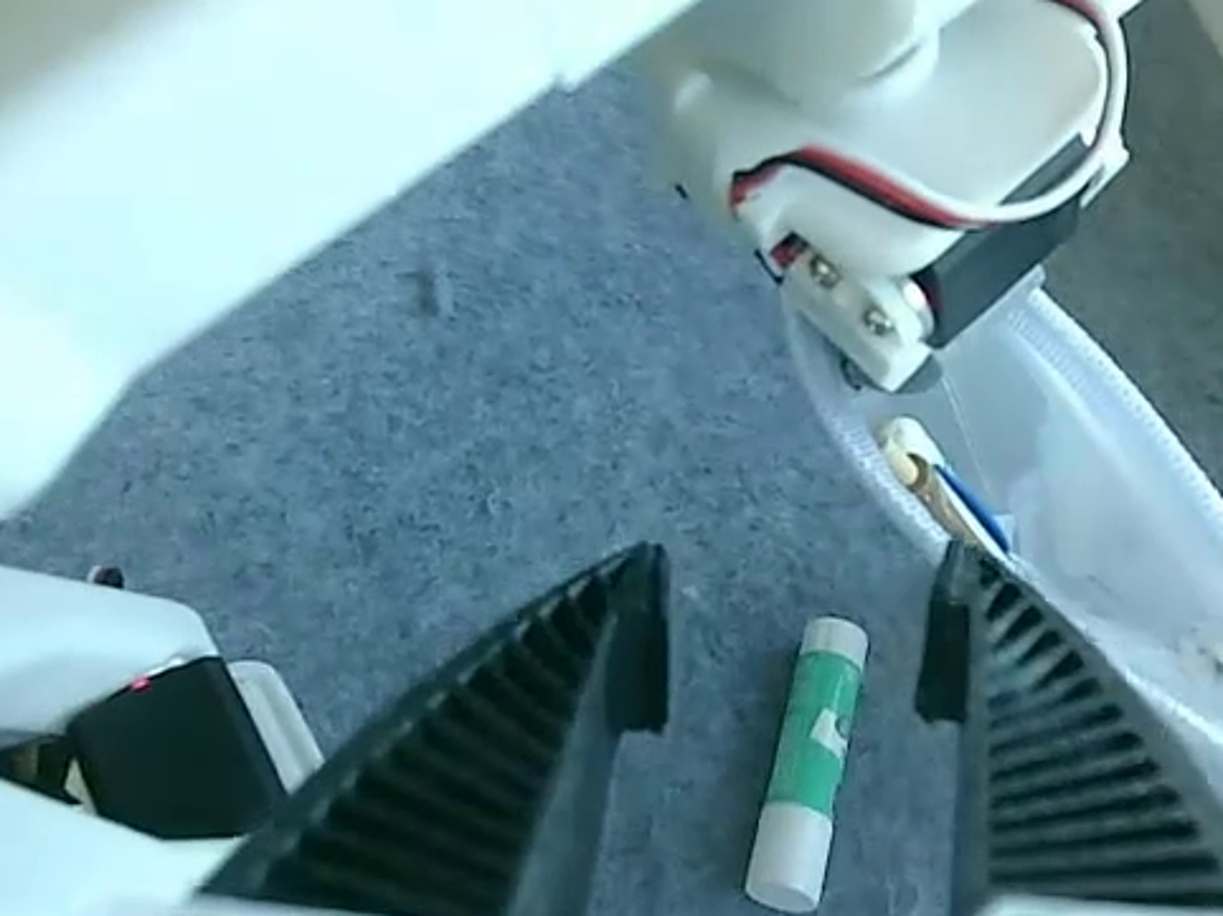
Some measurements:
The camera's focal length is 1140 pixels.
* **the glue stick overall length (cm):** 8.2
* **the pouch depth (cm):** 18.5
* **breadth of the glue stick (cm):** 1.9
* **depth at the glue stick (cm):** 31.8
